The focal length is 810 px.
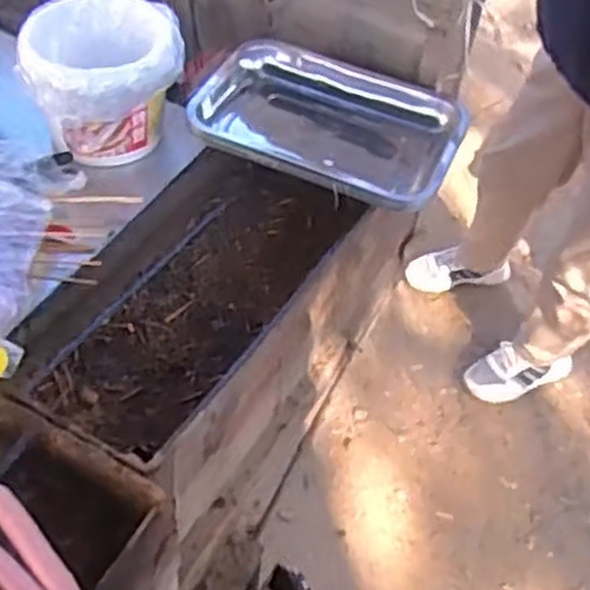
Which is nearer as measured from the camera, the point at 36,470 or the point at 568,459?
the point at 36,470

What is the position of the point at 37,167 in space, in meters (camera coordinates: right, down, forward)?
(-0.298, -0.147, 0.915)

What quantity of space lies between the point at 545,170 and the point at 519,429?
1.704 ft

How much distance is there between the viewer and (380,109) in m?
0.99

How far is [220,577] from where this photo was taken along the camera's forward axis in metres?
0.89

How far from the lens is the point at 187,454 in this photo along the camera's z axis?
0.74 meters

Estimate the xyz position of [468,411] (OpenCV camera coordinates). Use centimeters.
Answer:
(33.8, 22.6, 163.4)

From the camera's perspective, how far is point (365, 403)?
1.67 m

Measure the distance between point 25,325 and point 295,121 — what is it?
43.3 cm

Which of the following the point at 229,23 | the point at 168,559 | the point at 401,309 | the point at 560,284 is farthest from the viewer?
the point at 401,309

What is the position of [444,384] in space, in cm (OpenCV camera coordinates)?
(30.0, 17.8, 167.9)

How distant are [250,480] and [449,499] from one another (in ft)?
2.36

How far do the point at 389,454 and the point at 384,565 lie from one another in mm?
213

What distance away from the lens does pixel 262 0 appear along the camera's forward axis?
3.493 ft

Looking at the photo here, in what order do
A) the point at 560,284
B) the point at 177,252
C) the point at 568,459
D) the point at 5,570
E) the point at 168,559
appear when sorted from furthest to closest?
the point at 568,459 > the point at 560,284 > the point at 177,252 > the point at 168,559 > the point at 5,570

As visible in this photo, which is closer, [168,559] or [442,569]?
[168,559]

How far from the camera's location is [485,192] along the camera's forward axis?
161.2 cm

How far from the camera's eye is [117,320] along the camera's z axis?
878 millimetres

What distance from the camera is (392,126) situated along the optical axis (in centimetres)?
98.4

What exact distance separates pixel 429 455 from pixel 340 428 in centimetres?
17.5

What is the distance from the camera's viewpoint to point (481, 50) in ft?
7.48

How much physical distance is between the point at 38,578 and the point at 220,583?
31.5 centimetres

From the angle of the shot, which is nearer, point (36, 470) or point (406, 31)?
point (36, 470)
